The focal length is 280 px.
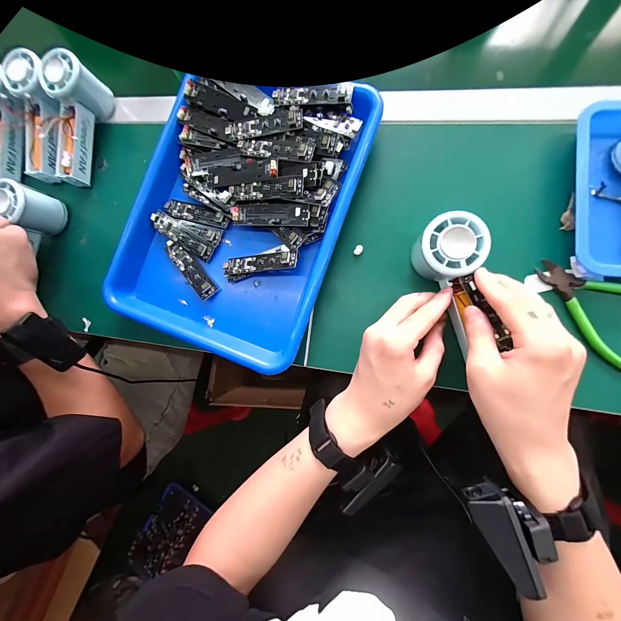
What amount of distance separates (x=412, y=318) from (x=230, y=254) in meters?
0.23

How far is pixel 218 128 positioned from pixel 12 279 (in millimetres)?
293

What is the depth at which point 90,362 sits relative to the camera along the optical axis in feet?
1.18

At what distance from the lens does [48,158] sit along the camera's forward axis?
39.2 cm

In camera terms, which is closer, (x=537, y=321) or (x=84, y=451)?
(x=537, y=321)

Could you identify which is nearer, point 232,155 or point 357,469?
point 357,469

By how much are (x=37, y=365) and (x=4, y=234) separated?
153mm

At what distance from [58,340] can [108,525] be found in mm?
1087

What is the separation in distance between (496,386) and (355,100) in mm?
322

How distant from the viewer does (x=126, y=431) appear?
0.38 m

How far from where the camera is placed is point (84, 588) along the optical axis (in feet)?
3.11

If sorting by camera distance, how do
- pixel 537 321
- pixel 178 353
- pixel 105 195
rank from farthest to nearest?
pixel 178 353 > pixel 105 195 > pixel 537 321

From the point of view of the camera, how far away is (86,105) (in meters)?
0.38

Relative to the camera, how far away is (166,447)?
1.899ft

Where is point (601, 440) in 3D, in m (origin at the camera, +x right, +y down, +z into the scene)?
(0.732, 0.327, 0.705)

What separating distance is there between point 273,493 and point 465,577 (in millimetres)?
201

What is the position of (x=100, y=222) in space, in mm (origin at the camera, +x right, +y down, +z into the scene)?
(-296, -124, 397)

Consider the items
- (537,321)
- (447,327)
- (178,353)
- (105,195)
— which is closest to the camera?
(537,321)

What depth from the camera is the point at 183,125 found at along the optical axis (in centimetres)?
35.0

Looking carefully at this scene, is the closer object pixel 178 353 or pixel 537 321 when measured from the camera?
pixel 537 321

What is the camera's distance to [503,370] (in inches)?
8.24

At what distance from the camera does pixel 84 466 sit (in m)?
0.34

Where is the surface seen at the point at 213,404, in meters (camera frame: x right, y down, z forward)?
(-0.236, 0.227, 0.681)
